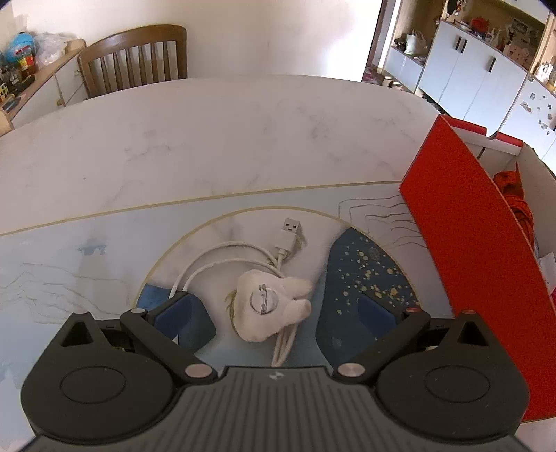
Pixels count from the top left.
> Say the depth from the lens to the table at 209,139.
300 mm.
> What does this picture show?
A bundled white cable lies on a light table in front of a dark gripper, with a red box off to the right.
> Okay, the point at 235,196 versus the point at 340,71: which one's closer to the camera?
The point at 235,196.
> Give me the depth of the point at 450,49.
1394 mm.
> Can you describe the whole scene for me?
A pale table with a circular pattern of dark and light sections fills most of the view, and a coiled white cable sits on the pattern. Two black gripper fingers reach in from the bottom, and an open red box stands on the right. Behind the table there are a wooden chair, white cabinets and some cluttered surfaces.
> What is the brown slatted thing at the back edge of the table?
The back of a wooden chair.
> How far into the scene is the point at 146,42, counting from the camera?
687 mm.
